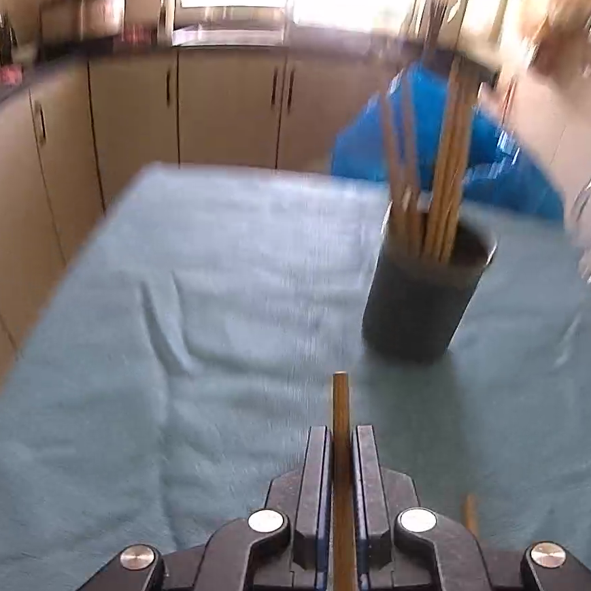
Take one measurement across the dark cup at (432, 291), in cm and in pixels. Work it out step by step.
Real span ≈ 7.2 cm
Opposite edges: (373, 277), (470, 300)
Span in the image = √((470 − 373)² + (300 − 277)²) = 100 px
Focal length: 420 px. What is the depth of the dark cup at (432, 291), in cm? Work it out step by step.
Distance from the camera = focal length × real span / span in the image = 420 × 7.2 / 100 = 30.2 cm
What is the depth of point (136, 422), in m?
0.248
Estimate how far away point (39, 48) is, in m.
0.952
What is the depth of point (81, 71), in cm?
102.8
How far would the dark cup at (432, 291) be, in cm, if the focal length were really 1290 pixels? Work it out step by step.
Distance from the camera = focal length × real span / span in the image = 1290 × 7.2 / 100 = 92.9 cm
